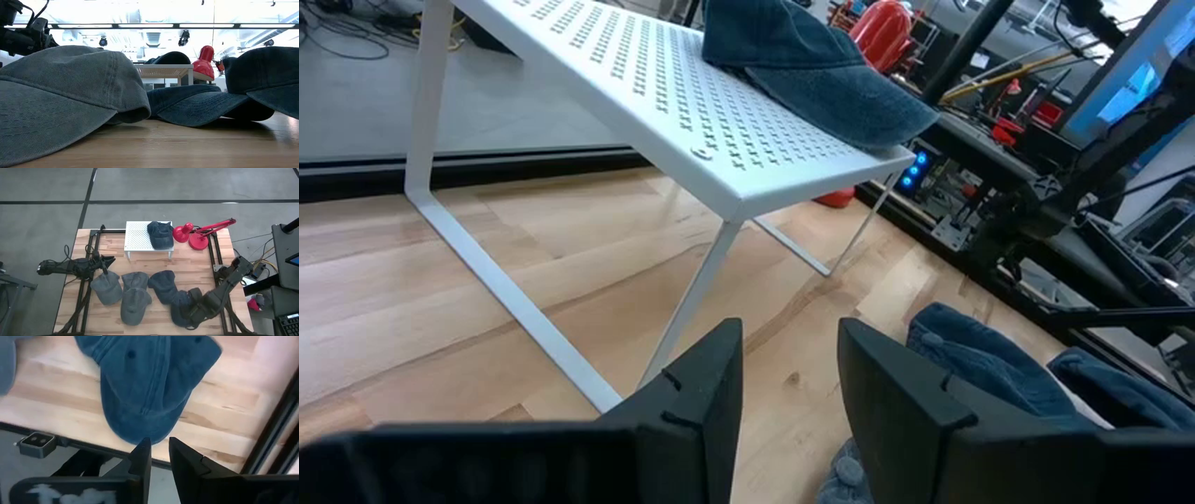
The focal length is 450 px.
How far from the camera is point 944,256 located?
0.694 m

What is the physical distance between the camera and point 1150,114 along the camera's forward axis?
535mm

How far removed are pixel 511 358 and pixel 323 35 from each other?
2601mm

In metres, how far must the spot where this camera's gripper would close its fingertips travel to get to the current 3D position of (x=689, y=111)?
0.144

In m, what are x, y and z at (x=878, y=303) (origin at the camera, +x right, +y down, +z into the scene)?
(0.139, 0.050, 0.490)

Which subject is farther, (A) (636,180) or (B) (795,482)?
(A) (636,180)

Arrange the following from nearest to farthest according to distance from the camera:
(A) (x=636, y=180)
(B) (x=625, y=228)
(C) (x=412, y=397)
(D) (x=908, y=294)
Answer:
(C) (x=412, y=397), (B) (x=625, y=228), (A) (x=636, y=180), (D) (x=908, y=294)

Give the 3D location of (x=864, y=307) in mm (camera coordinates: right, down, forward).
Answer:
(118, 52, 468)

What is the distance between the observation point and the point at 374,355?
21.5cm

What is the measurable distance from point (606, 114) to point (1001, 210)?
0.650m

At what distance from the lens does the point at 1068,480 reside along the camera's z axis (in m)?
0.039

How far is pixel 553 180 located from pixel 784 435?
293mm

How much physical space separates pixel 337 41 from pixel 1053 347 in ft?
9.155

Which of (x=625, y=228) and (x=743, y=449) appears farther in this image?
(x=625, y=228)

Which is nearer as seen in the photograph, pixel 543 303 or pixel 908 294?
pixel 543 303

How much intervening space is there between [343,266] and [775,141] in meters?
0.246

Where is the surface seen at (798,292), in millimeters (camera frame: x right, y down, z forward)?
(45, 34, 435)

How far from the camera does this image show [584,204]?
394mm

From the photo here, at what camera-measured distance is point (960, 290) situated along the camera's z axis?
61.9cm

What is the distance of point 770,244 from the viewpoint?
19.22 inches

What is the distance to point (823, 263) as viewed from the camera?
1.669 ft

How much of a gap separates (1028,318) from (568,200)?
620 mm

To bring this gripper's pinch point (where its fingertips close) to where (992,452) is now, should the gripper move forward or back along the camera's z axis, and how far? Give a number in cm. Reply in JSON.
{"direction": "back", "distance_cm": 6.0}

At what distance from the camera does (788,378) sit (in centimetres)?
33.0

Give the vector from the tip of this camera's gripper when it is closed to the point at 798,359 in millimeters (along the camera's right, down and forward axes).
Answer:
(27, 61, 244)

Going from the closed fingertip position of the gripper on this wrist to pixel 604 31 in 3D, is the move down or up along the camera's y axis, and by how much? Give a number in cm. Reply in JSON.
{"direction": "up", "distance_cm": 15.0}

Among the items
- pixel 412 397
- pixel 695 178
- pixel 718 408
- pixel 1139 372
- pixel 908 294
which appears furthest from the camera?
pixel 1139 372
